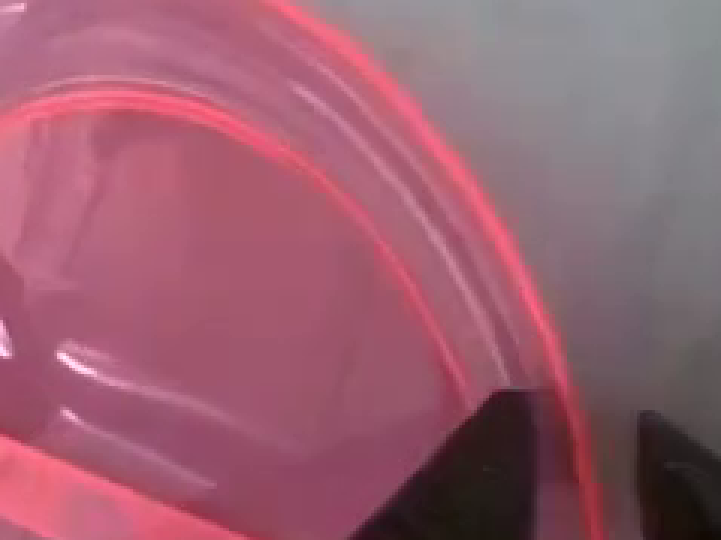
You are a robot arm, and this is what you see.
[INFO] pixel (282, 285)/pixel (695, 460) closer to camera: pixel (695, 460)
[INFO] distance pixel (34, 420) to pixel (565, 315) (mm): 74
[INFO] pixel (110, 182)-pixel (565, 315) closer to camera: pixel (565, 315)
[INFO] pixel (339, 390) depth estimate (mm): 116
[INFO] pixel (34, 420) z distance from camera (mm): 136
